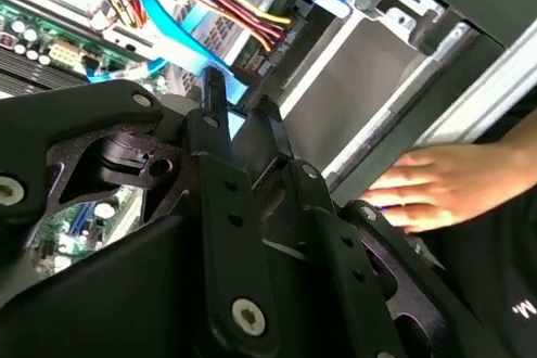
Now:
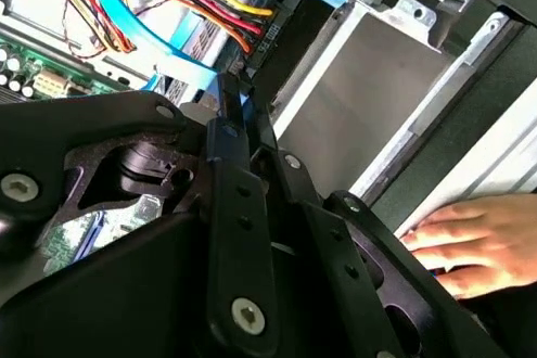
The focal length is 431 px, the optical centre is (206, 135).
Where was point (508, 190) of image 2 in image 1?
[455, 140]
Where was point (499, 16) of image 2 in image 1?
[462, 26]
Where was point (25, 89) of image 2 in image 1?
[41, 58]
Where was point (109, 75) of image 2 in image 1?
[117, 42]
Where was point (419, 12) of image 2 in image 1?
[403, 19]
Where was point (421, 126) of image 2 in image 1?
[398, 106]
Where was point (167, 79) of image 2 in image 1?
hidden
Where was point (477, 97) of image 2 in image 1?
[441, 86]
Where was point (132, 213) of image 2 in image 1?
hidden
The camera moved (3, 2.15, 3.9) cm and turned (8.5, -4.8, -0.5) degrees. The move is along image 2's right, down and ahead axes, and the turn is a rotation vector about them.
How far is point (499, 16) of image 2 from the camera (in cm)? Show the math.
Same point in image 1: (462, 26)
Lens distortion: small
Corrected for the turn = (462, 26) rotated by (-8.5, 4.8, 0.5) degrees = (507, 90)
Disparity in y = 90 - 16 = 74 px
Pixels from centre = 90 - 135 = -45 px
Depth = (focal length * move down - pixels from centre * move ahead) / disparity = (431 * 2.15 - (-45) * 3.9) / 74 = (926.65 - (-175.5)) / 74 = 1102.15 / 74 = 14.9 cm
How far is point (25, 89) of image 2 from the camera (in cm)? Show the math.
Same point in image 1: (41, 58)
Lens distortion: small
Corrected for the turn = (41, 58) rotated by (-8.5, 4.8, 0.5) degrees = (84, 123)
Disparity in x = 84 - 25 = 59 px
Pixels from centre = 84 - 206 = -122 px
Depth = (focal length * move right - pixels from centre * move ahead) / disparity = (431 * 3 - (-122) * 3.9) / 59 = (1293 - (-475.8)) / 59 = 1768.8 / 59 = 30.0 cm
